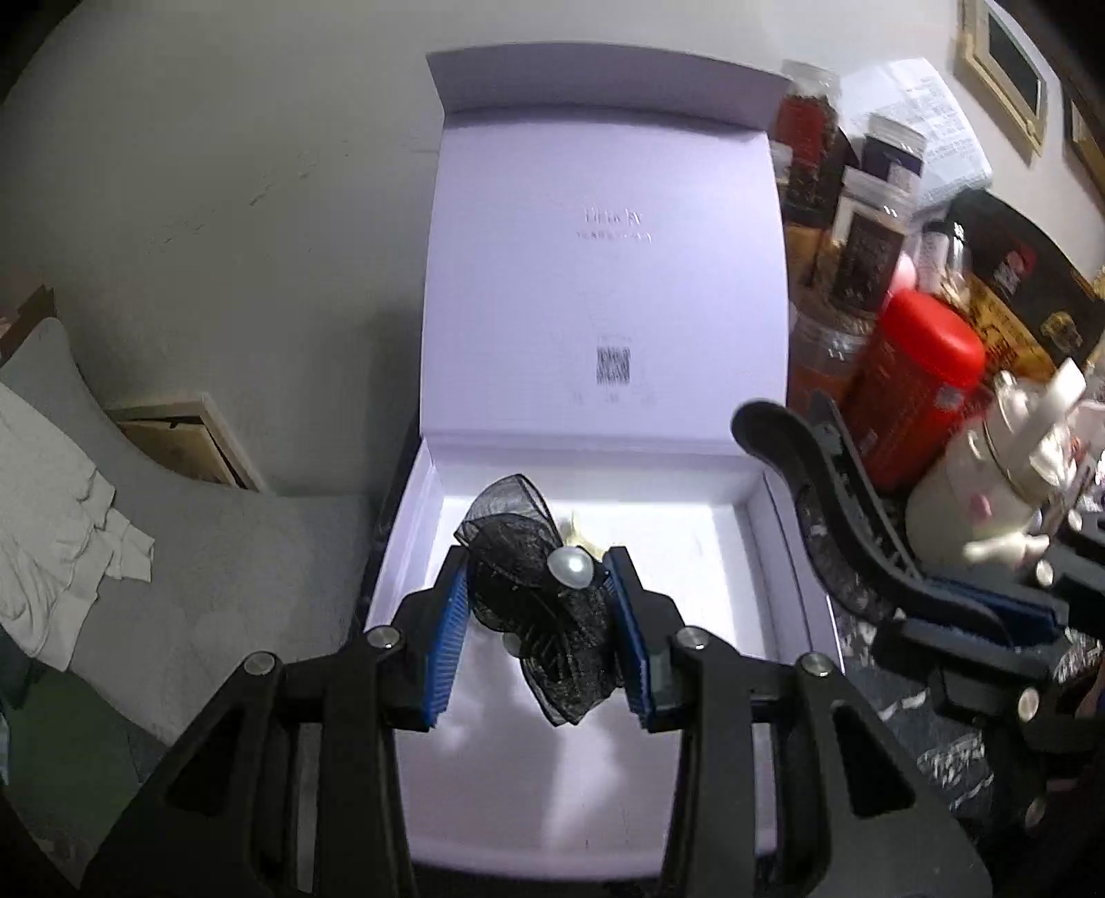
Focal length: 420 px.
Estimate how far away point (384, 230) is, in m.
0.38
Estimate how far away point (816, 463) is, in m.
0.09
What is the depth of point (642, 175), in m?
0.22
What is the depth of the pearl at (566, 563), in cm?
10.3
